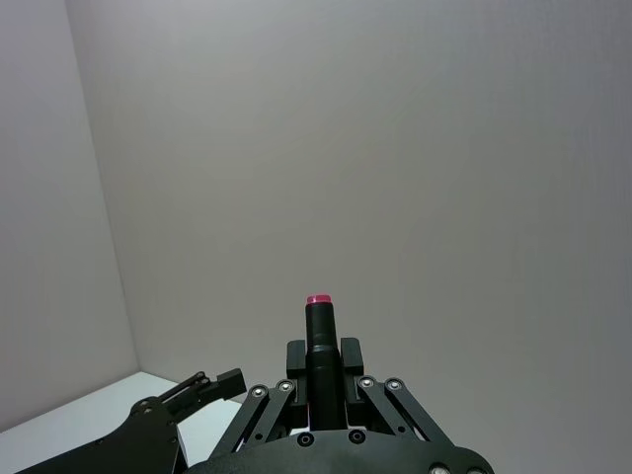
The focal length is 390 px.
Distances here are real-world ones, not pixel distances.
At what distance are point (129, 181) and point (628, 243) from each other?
80.6 centimetres

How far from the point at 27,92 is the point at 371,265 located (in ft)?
2.673

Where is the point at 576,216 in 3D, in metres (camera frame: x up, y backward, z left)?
(0.016, -0.304, -0.208)

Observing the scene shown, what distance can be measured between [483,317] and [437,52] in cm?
24.7

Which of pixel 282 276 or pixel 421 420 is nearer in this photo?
pixel 421 420

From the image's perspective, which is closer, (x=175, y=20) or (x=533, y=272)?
(x=533, y=272)

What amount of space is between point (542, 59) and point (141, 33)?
639mm

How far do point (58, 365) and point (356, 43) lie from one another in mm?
833

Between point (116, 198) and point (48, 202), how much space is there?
0.129 m

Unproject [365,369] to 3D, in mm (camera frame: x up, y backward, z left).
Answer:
(-159, -465, -64)

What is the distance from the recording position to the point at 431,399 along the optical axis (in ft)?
1.361

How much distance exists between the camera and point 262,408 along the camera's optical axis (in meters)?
0.132

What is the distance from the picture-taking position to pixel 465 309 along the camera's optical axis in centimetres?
37.4

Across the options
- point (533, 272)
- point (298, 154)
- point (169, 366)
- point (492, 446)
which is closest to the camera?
point (533, 272)

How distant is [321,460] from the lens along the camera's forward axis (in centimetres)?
9.5

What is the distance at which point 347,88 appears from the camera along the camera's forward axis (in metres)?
0.414

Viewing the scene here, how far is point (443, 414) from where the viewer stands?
40.7cm

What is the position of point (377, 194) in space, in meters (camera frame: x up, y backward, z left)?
(0.046, -0.414, -0.069)

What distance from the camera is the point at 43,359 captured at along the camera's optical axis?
77.1 cm

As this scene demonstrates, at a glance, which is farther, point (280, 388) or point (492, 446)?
point (492, 446)

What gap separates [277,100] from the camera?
481 mm

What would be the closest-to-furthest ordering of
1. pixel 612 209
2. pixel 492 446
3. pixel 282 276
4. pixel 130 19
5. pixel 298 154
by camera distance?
1. pixel 612 209
2. pixel 492 446
3. pixel 298 154
4. pixel 282 276
5. pixel 130 19

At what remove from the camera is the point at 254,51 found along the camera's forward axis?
1.619 feet
